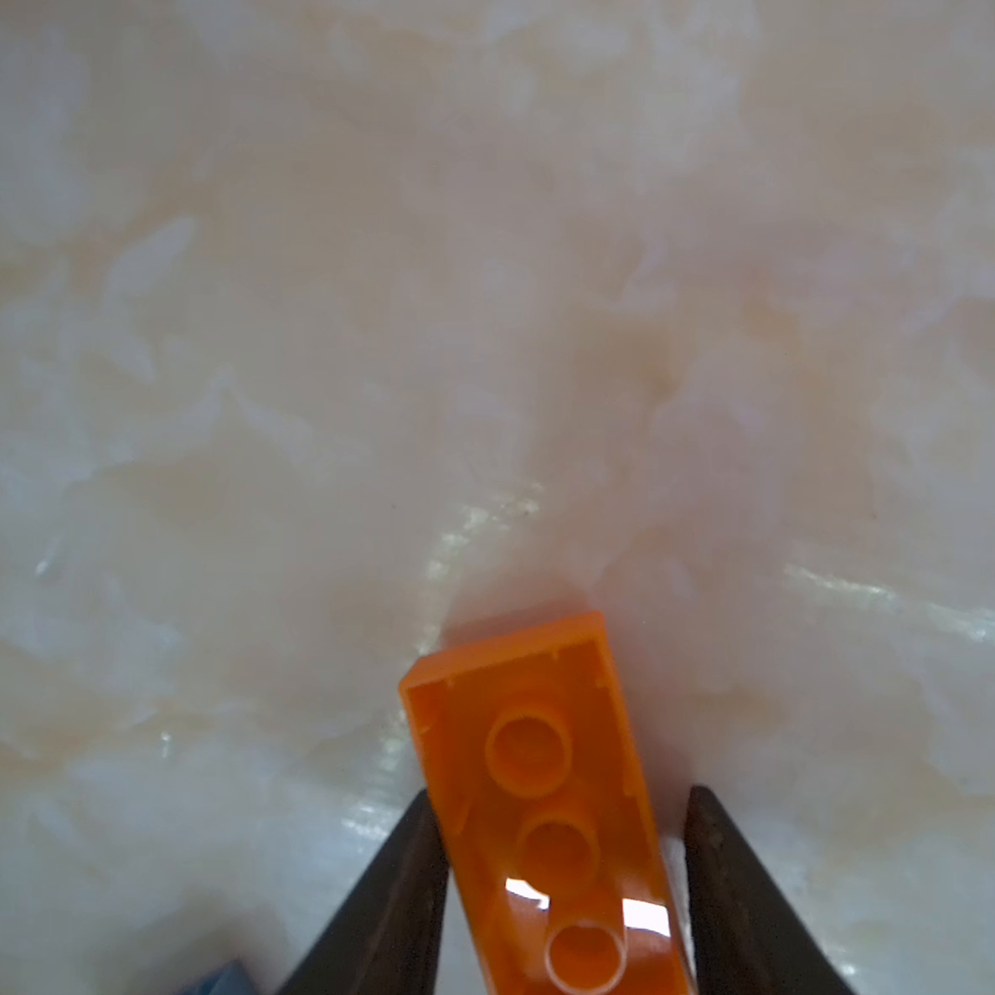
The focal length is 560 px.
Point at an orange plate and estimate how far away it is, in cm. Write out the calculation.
Location: (497, 741)
Endpoints: (449, 856), (648, 805)
Apparent size = sqrt((648 - 449)^2 + (856 - 805)^2) = 205 px
Actual size ≈ 3.1 cm
Distance from the camera = focal length * actual size / apparent size = 560 * 3.1 / 205 = 8.5 cm
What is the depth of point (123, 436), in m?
0.099
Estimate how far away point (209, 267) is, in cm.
9.5
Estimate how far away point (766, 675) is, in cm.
9.6
